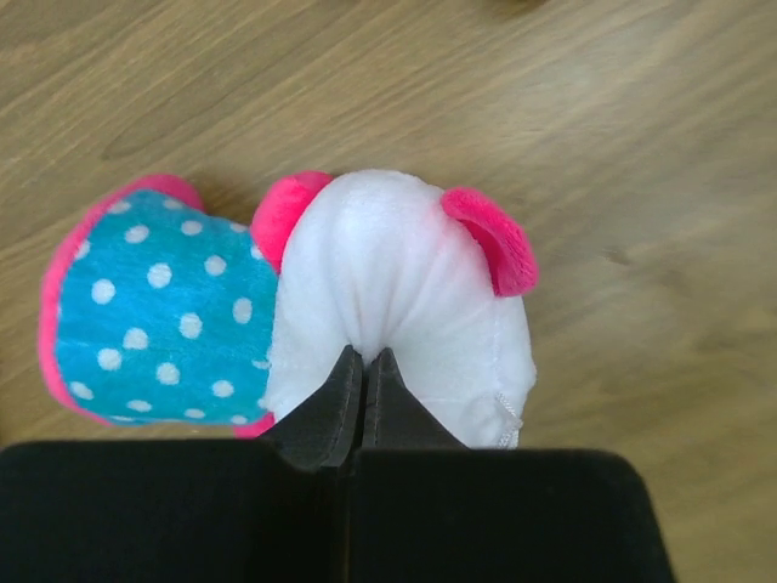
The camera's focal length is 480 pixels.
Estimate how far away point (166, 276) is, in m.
0.16
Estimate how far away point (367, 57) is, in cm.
20.5
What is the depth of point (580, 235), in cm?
21.0
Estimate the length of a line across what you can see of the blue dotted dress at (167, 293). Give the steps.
Physical size ≈ 8.5 cm
Edge pixels: (157, 421), (176, 199)
Size in pixels = √((176 − 157)² + (421 − 199)²) = 223 px
